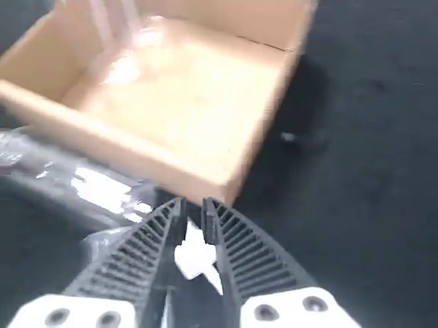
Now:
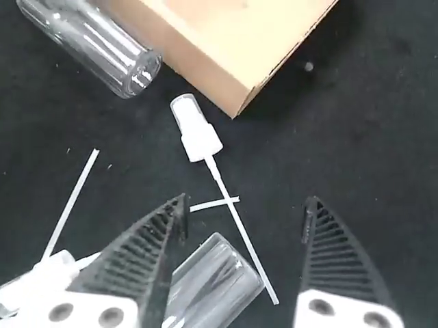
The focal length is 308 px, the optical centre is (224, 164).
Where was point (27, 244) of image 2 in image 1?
out of view
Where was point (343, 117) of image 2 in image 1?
[346, 175]
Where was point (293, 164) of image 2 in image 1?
[311, 244]
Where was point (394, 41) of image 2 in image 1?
[368, 85]
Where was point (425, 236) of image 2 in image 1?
out of view
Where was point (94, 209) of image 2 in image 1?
out of view
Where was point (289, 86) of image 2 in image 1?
[277, 162]
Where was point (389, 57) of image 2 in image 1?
[369, 101]
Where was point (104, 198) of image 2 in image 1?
out of view
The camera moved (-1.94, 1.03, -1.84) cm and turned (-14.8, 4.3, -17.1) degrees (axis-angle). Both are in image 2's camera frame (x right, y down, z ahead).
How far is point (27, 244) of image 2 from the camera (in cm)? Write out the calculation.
In image 1: out of view, so can't triangulate
Depth ~ 18.3 cm
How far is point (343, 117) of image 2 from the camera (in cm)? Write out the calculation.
In image 1: (346, 175)
Lens distortion: small
Without the rotation = (346, 175) rotated by (14.8, -4.3, 17.1) degrees = (325, 128)
Shift in x = 325 - 343 = -18 px
Pixels from centre = 325 - 224 = 101 px
Depth = (focal length * move right - pixels from centre * move ahead) / shift = (308 * (-1.94) - 101 * (-1.84)) / (-18) = (-597.52 - (-185.84)) / (-18) = -411.68 / (-18) = 22.9 cm
